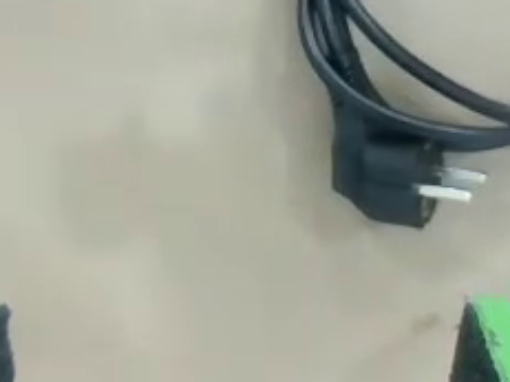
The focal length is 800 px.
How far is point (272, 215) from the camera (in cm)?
30.5
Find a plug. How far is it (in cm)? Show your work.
Location: (396, 177)
Endpoints: (377, 222), (412, 138)
Span in pixels = √((412 - 377)² + (222 - 138)²) = 91 px
Real span ≈ 3.2 cm
Distance = focal length · real span / span in pixels = 800 · 3.2 / 91 = 28.1 cm
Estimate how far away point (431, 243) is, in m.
0.309
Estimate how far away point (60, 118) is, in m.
0.298
